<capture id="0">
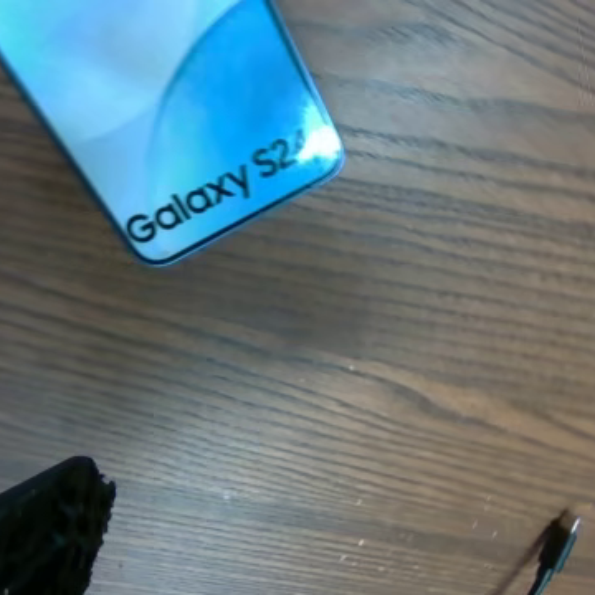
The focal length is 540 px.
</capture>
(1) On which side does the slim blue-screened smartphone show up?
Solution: left
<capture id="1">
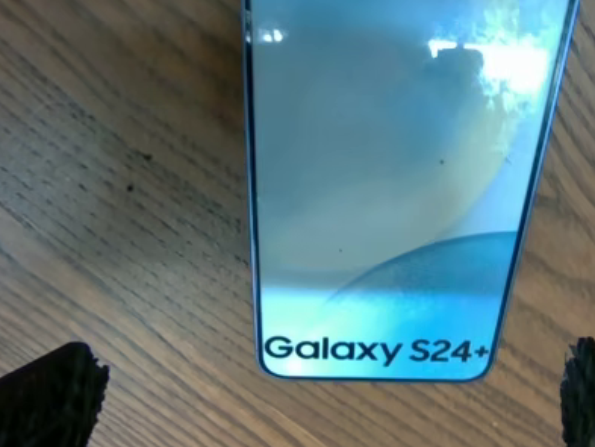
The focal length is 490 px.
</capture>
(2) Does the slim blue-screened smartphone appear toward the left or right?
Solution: right
